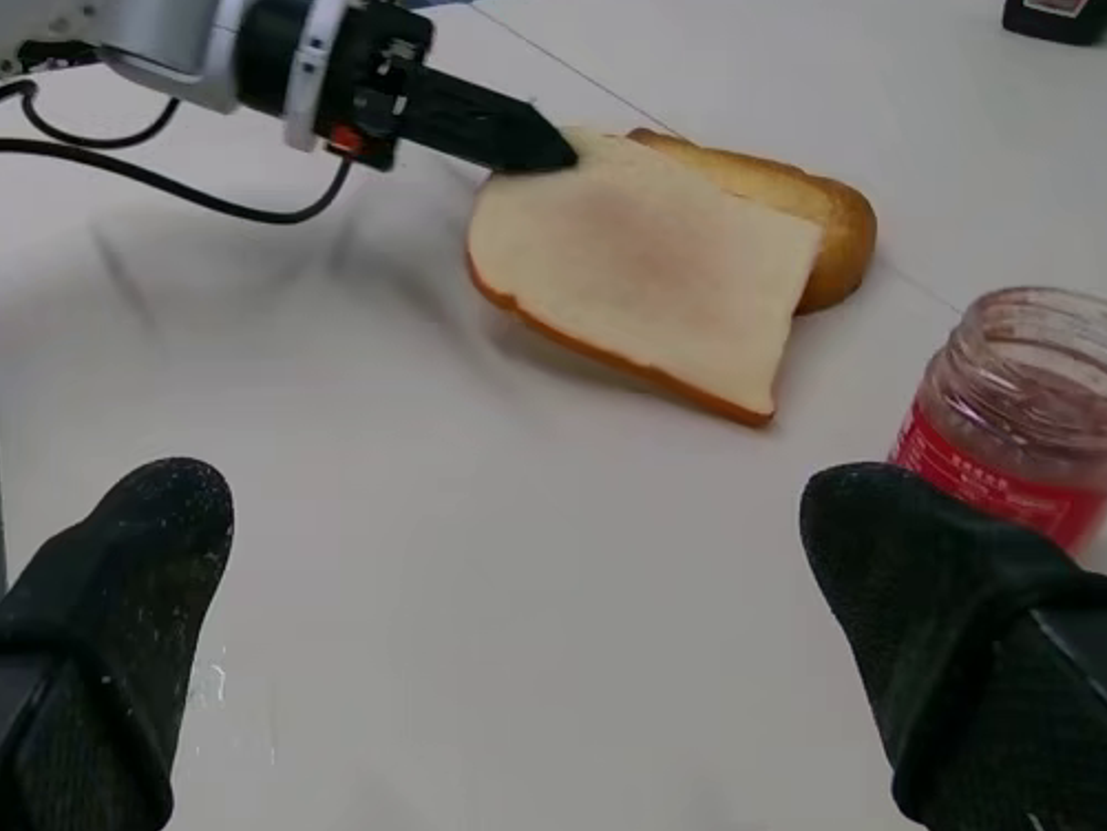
**Question:** Down or up in the picture: which way must the jar go to end up at the bread?
**Answer:** Up.

**Question:** Taking the jar as the fixed target, in which direction, right or left, must the bread travel within the frame?
**Answer:** Right.

**Question:** Along the camera's depth axis, is the bread closer or farther than the jar?
**Answer:** Farther.

**Question:** Does the bread measure less than 68 millimetres in width? Write 1 for yes and 0 for no.
**Answer:** 0

